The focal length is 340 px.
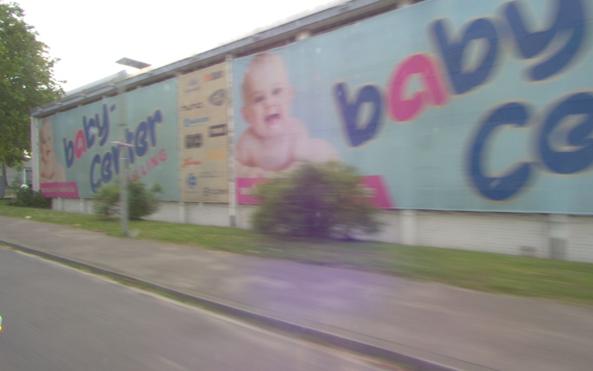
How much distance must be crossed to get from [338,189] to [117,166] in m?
17.9

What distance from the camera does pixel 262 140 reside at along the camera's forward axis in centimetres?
1390

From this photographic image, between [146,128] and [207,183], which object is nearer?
[207,183]

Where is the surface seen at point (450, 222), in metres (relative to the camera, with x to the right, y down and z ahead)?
(4.52, 1.03, 10.00)

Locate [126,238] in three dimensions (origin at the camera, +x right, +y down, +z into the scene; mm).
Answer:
(-4464, 1337, 9218)

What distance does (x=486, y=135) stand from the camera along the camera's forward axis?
908 cm

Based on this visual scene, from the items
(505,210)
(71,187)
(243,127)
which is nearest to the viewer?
(505,210)

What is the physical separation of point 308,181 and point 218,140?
8855mm

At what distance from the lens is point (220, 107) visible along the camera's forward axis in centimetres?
1542

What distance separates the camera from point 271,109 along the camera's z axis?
44.8 feet

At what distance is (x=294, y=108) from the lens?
12967 millimetres

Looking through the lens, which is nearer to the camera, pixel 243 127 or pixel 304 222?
pixel 304 222

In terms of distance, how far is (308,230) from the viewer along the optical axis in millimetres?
8652

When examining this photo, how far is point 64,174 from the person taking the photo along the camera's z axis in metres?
25.6

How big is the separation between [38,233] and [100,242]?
10.8 feet

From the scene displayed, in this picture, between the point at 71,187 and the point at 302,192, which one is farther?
the point at 71,187

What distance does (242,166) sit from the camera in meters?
14.7

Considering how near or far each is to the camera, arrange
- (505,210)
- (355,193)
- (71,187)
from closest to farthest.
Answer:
1. (355,193)
2. (505,210)
3. (71,187)

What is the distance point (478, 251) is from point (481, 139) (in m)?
3.00

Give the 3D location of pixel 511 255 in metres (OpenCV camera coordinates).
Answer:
(5.74, 1.80, 9.05)

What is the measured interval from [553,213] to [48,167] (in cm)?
3204

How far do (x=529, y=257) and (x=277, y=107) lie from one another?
9.51 m

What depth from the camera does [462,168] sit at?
31.0ft
